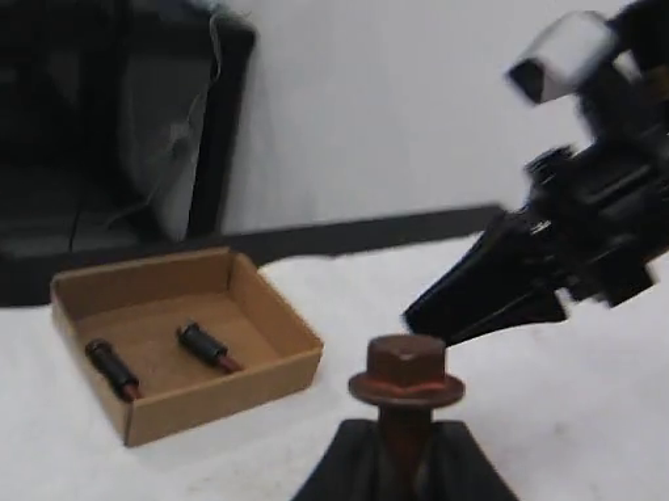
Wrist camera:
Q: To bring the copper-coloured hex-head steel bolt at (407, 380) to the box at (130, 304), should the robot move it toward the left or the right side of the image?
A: Left.
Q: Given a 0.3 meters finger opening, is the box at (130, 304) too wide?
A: Nope.
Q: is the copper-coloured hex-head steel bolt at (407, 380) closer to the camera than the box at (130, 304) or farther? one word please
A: Closer.
